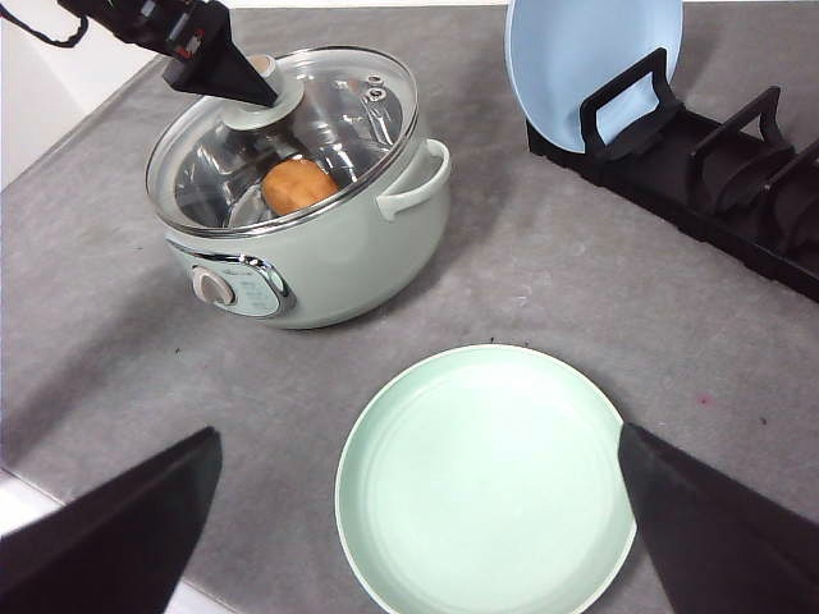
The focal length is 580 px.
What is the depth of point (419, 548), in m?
0.381
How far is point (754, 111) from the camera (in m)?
0.463
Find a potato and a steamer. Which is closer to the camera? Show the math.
Potato: pixel (301, 186), depth ≈ 49.9 cm
Steamer: pixel (321, 244), depth ≈ 42.6 cm
Compare the depths: 42.6 < 49.9
Closer to the camera: steamer
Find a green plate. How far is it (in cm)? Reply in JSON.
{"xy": [486, 480], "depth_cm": 39.8}
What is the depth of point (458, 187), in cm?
59.7
